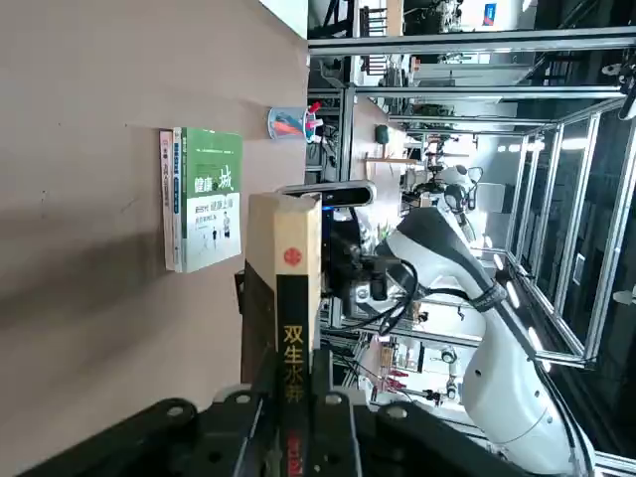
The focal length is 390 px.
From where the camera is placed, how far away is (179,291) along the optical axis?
2.292ft

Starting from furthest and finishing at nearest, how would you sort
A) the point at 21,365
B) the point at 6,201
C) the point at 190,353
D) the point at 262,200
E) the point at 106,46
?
the point at 190,353, the point at 106,46, the point at 21,365, the point at 6,201, the point at 262,200

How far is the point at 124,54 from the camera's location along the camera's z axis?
52.5 centimetres

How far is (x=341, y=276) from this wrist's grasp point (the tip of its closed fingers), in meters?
0.30

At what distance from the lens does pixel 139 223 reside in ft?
1.93

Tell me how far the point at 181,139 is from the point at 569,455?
734 millimetres

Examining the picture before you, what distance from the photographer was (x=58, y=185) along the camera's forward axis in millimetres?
454

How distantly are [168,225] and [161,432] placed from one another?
587mm

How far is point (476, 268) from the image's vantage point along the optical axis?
0.53 meters

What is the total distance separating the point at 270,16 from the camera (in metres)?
0.92

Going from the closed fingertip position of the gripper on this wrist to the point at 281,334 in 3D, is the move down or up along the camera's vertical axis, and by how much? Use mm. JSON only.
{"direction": "up", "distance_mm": 21}

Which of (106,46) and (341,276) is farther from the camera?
(106,46)

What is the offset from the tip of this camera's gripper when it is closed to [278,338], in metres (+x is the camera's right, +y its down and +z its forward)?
(-0.005, -0.019, -0.028)

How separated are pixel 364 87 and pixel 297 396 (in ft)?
6.15

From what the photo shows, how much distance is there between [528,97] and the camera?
5.249ft

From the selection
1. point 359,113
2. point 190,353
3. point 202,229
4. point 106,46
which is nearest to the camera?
point 106,46

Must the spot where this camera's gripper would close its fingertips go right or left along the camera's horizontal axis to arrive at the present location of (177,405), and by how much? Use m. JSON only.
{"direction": "left", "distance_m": 0.030}

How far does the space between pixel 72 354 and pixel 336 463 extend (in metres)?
0.54

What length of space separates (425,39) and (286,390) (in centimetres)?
114.1

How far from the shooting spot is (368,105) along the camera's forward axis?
2.17 metres

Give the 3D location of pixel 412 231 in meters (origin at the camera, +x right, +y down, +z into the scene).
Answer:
(0.130, -0.018, 0.541)

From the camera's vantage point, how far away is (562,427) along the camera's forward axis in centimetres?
53.0

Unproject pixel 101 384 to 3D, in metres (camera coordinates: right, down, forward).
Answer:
(-0.312, 0.201, 0.548)

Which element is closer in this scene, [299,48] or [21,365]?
[21,365]

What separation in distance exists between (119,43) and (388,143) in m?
2.38

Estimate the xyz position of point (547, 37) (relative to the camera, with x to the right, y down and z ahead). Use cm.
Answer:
(56.8, -51.8, 95.5)

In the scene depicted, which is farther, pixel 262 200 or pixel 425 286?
pixel 425 286
